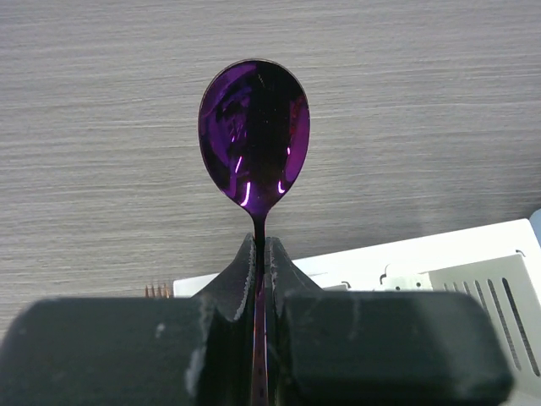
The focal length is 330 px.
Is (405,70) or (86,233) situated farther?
(405,70)

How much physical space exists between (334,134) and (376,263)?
0.193 meters

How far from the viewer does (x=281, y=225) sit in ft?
0.998

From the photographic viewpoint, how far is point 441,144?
12.92 inches

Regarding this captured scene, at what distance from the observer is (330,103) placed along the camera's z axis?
0.341m

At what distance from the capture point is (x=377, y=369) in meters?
0.030

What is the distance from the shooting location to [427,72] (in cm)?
35.2

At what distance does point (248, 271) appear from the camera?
0.105 meters

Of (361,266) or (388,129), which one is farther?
(388,129)

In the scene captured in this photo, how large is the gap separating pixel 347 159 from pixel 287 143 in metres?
0.213

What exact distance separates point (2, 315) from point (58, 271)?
5.5 cm

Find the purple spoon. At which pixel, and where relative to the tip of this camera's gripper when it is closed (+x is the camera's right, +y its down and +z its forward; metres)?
(254, 136), offset (-0.003, -0.043, -0.029)

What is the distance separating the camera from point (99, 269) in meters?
0.292

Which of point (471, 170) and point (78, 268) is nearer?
point (78, 268)

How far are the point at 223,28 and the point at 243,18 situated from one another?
0.026 meters

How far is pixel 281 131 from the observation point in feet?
0.398

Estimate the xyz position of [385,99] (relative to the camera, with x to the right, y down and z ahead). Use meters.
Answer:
(0.118, -0.109, 0.343)

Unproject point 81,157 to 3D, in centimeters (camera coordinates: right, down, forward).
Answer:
(-18.6, -4.6, 32.3)
